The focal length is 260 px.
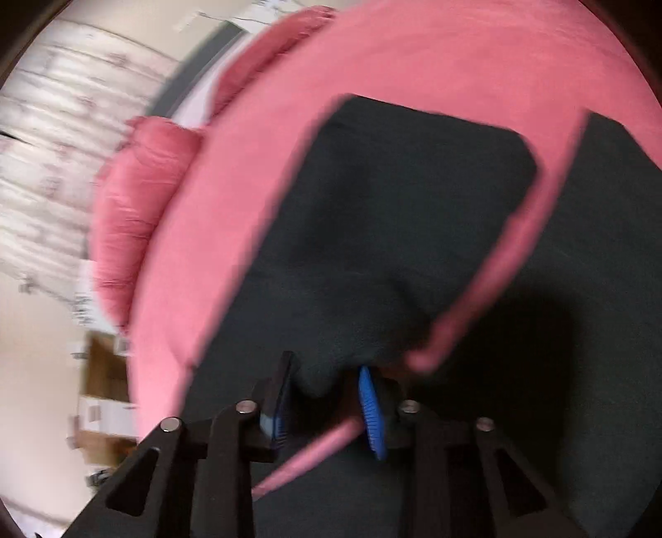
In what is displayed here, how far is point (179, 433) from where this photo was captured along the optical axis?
0.201 ft

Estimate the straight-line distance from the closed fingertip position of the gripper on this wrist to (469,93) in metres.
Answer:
0.242

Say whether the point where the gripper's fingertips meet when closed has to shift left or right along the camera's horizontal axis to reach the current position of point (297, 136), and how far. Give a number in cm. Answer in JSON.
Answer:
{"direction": "left", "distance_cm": 4.2}

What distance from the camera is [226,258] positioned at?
31.7 cm

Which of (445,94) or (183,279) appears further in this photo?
(183,279)

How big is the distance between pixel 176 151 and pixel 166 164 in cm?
6.6

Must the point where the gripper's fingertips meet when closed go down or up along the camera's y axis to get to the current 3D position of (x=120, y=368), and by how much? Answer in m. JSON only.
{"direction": "down", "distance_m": 0.730}

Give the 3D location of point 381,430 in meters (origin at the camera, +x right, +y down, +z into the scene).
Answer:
(0.017, 0.044, 0.069)

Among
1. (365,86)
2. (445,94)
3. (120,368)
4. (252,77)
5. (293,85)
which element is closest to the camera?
(445,94)

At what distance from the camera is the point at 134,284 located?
34.12 inches

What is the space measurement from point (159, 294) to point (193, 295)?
25.7 centimetres

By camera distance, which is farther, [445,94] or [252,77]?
[252,77]

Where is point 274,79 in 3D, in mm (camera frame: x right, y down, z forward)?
(-152, -594, 540)

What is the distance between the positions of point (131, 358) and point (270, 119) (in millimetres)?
870

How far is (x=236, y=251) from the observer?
0.995ft

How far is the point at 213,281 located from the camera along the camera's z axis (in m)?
0.324

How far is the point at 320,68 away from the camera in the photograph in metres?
0.360

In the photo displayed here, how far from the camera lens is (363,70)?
0.857 feet

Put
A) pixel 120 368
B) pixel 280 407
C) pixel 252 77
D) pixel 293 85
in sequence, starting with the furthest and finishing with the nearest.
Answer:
pixel 120 368 > pixel 252 77 > pixel 293 85 > pixel 280 407

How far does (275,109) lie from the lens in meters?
0.409

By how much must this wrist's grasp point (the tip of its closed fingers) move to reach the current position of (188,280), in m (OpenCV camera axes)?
(-0.247, -0.049, 0.273)

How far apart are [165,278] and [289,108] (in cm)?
46.6

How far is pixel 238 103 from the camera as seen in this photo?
0.724 metres

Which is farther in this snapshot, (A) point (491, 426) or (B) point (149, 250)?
(B) point (149, 250)

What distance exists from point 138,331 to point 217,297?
0.605m

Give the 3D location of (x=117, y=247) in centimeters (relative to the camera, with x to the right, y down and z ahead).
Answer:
(-84.5, -16.1, 76.1)

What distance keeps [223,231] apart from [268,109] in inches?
12.17
